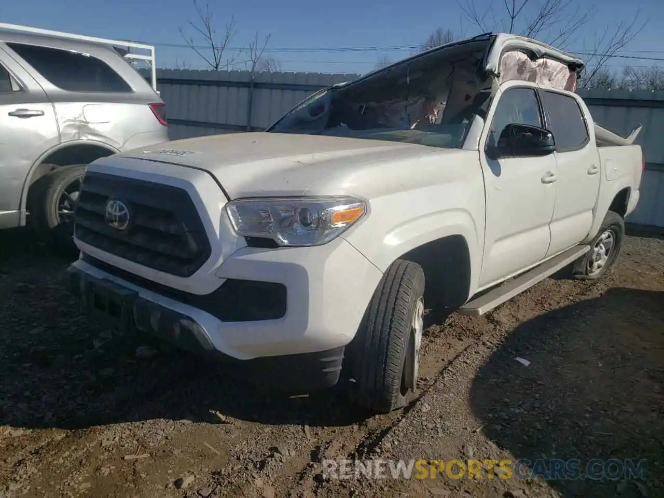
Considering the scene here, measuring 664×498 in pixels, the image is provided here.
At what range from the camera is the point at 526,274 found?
4.34 meters

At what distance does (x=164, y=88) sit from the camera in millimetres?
12688

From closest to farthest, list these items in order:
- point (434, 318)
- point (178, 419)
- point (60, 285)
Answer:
point (178, 419), point (434, 318), point (60, 285)

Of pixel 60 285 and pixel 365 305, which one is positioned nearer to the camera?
pixel 365 305

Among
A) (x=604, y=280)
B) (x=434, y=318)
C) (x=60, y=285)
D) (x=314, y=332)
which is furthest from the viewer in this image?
(x=604, y=280)

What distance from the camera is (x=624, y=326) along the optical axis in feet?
14.9

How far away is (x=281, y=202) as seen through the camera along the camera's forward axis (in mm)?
2424

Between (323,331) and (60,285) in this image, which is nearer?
(323,331)

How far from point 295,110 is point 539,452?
306 cm

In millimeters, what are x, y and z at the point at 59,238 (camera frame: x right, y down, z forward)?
(-2283, -85, 4859)

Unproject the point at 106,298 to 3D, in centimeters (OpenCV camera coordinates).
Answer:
(-107, 24, 275)

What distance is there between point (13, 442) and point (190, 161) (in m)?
1.51

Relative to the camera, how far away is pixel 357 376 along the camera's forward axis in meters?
2.71

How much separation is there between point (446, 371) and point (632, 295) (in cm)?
282

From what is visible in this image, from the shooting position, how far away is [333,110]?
454 cm

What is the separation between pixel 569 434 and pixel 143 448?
6.79 ft

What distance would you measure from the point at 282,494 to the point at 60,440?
1.09 metres

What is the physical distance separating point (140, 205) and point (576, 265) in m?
4.40

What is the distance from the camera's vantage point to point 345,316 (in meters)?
2.43

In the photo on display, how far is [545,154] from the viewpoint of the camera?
142 inches

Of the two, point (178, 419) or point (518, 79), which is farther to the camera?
point (518, 79)

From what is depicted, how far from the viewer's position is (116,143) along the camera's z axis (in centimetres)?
517

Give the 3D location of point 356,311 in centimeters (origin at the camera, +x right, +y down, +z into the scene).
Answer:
(10, 27, 247)
